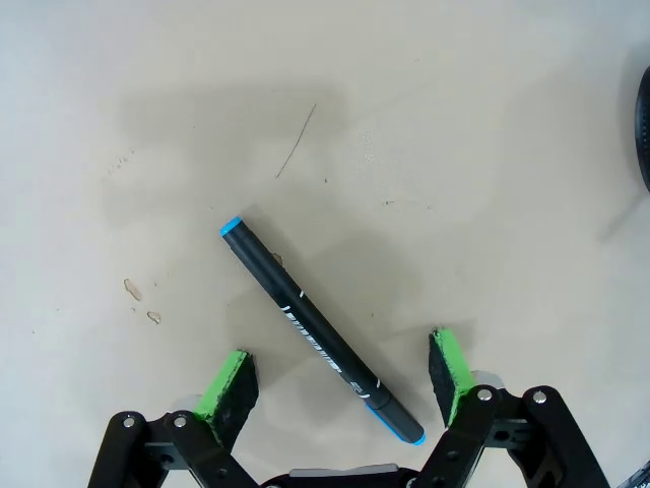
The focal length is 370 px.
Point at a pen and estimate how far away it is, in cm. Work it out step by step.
Position in the image: (320, 343)
Endpoints: (311, 344), (331, 326)
Size in the image = √((331 - 311)² + (344 - 326)²) = 27 px
Actual size ≈ 1.0 cm
Depth = focal length · actual size / size in the image = 370 · 1.0 / 27 = 13.7 cm
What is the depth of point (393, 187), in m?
0.127
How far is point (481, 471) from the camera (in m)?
0.181
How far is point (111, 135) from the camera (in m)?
0.115
